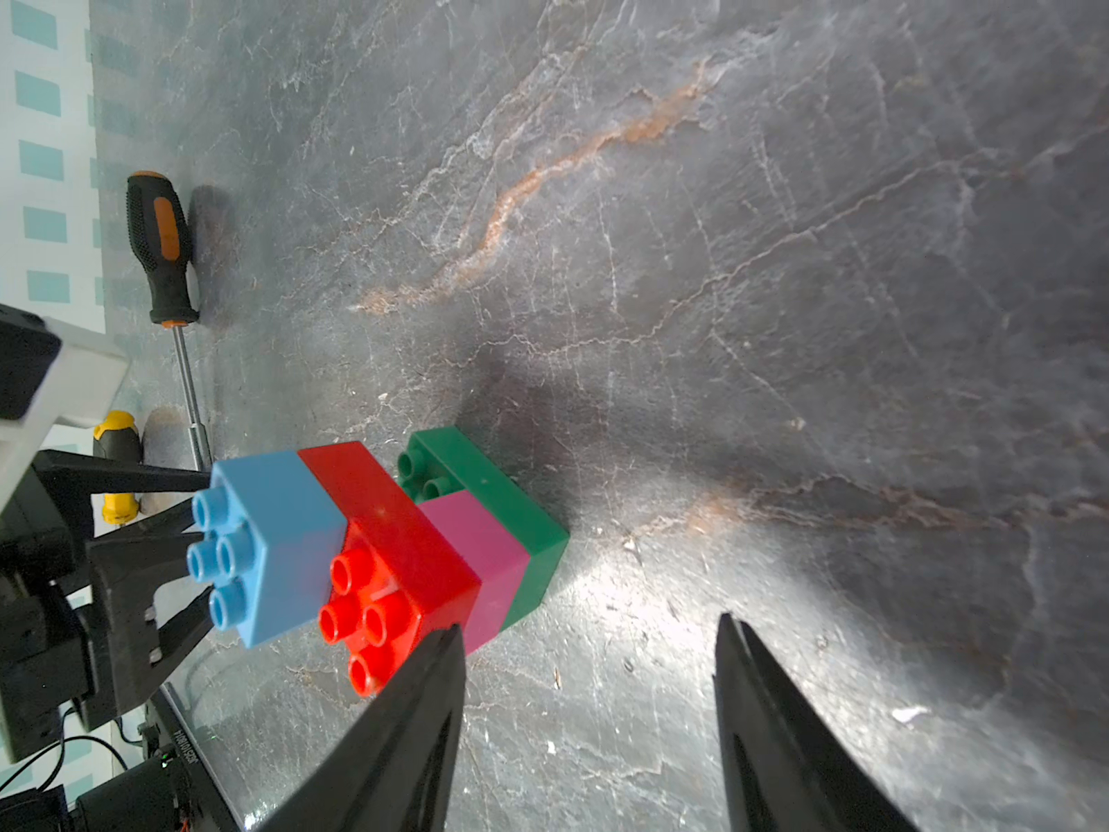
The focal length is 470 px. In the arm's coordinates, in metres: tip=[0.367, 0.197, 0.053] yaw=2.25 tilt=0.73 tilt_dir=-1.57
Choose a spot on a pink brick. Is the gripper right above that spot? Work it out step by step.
Pink brick: pixel (477, 535)
Going straight down, the gripper lands at: (687, 597)
Gap right in the image ≈ -0.051 m
Gap up in the image ≈ 0.014 m
Image right, in the arm's axes = (cos(yaw), sin(yaw)) = (cos(2.25), sin(2.25)) = (-0.628, 0.778)
Image up, in the arm's axes = (-sin(yaw), cos(yaw)) = (-0.778, -0.628)
Move = gap right · image right + gap up · image up = -0.051 · (-0.628, 0.778) + 0.014 · (-0.778, -0.628) = (0.021, -0.048) m
New position = tip + move = (0.367, 0.197) + (0.021, -0.048) = (0.388, 0.149) m
Length of the move = √(0.021² + (-0.048)²) = 0.052 m
Lined up (within 0.02 m)? 0.052 ≥ 0.02, so no
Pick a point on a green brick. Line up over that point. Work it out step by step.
Green brick: pixel (440, 466)
Going straight down, the gripper lands at: (687, 597)
Gap right in the image ≈ -0.080 m
Gap up in the image ≈ 0.030 m
Image right, in the arm's axes = (cos(yaw), sin(yaw)) = (cos(2.25), sin(2.25)) = (-0.628, 0.778)
Image up, in the arm's axes = (-sin(yaw), cos(yaw)) = (-0.778, -0.628)
Move = gap right · image right + gap up · image up = -0.080 · (-0.628, 0.778) + 0.030 · (-0.778, -0.628) = (0.027, -0.081) m
New position = tip + move = (0.367, 0.197) + (0.027, -0.081) = (0.394, 0.116) m
Length of the move = √(0.027² + (-0.081)²) = 0.085 m
Lined up already (within 0.02 m)? 0.085 ≥ 0.02, so no
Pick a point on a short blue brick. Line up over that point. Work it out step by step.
Short blue brick: pixel (269, 518)
Going straight down, the gripper lands at: (687, 597)
Gap right in the image ≈ -0.074 m
Gap up in the image ≈ 0.025 m
Image right, in the arm's axes = (cos(yaw), sin(yaw)) = (cos(2.25), sin(2.25)) = (-0.628, 0.778)
Image up, in the arm's axes = (-sin(yaw), cos(yaw)) = (-0.778, -0.628)
Move = gap right · image right + gap up · image up = -0.074 · (-0.628, 0.778) + 0.025 · (-0.778, -0.628) = (0.027, -0.073) m
New position = tip + move = (0.367, 0.197) + (0.027, -0.073) = (0.394, 0.124) m
Length of the move = √(0.027² + (-0.073)²) = 0.078 m
Lined up already (within 0.02 m)? 0.078 ≥ 0.02, so no
